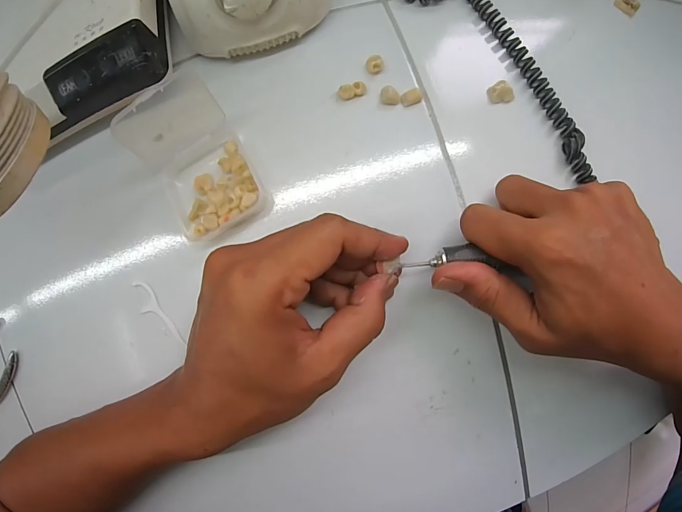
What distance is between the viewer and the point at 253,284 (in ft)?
0.506

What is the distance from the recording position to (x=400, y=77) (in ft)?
0.755

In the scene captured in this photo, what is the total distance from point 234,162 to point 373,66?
10.8cm

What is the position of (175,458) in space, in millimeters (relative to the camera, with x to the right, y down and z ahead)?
(-93, 111, 176)

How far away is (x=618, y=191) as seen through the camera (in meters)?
0.172

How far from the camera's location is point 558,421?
0.238 m

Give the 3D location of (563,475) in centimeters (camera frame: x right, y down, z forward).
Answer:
(18.5, 18.4, 24.1)

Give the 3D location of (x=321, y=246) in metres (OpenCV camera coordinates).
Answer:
(-0.009, -0.004, 0.168)

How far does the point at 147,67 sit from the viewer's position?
182 millimetres

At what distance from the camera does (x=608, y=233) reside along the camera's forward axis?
0.157 m

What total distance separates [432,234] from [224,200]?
0.130 m

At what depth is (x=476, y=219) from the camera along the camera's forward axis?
0.654 ft

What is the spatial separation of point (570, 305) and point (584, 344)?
0.085 feet

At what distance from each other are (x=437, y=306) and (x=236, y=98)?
0.611ft

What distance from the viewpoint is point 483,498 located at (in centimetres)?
23.9

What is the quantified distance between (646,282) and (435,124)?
0.526 ft

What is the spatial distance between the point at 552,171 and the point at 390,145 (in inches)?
4.53

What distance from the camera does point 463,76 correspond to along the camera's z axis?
0.231 m
